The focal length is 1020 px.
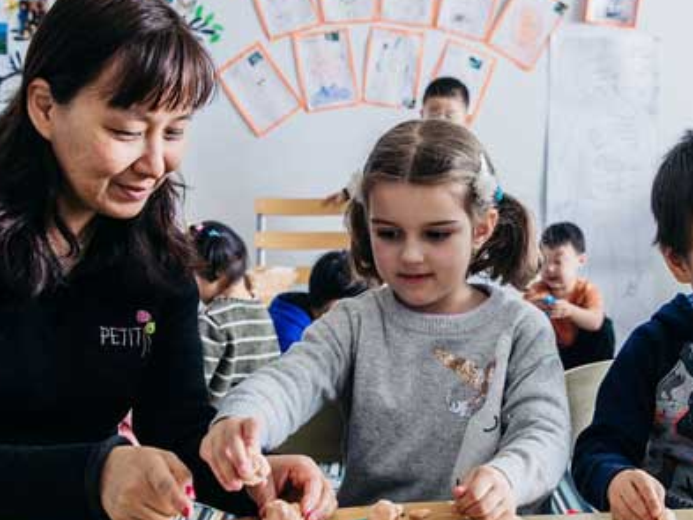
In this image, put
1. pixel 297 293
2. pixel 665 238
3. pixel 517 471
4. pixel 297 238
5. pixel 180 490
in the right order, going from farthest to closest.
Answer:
pixel 297 238 → pixel 297 293 → pixel 665 238 → pixel 517 471 → pixel 180 490

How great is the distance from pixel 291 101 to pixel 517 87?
0.96 meters

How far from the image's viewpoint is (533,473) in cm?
111

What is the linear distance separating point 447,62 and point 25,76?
129 inches

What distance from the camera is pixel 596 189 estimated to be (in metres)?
4.38

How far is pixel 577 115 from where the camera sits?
14.3 feet

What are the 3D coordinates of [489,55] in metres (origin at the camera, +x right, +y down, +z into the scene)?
(0.61, -0.86, 4.32)

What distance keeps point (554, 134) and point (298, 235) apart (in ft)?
4.13

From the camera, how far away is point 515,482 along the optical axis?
105 cm

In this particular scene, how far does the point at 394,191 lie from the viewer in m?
1.34

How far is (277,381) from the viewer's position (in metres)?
1.25

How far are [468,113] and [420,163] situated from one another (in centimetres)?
292

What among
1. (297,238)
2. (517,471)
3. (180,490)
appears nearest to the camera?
(180,490)

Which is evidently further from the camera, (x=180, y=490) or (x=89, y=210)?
(x=89, y=210)

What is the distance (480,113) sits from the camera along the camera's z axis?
4.35 m

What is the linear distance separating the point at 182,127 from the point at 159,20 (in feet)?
0.40

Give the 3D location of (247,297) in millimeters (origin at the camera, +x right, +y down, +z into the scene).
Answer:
(-250, 96, 2632)

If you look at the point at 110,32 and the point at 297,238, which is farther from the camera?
the point at 297,238

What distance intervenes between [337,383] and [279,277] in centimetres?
188

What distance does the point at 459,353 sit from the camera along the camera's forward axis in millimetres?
1357

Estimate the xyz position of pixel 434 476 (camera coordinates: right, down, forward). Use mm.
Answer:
(114, 281, 1309)

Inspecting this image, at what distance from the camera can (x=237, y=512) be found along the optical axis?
1065 mm

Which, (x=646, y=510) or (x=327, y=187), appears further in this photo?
(x=327, y=187)
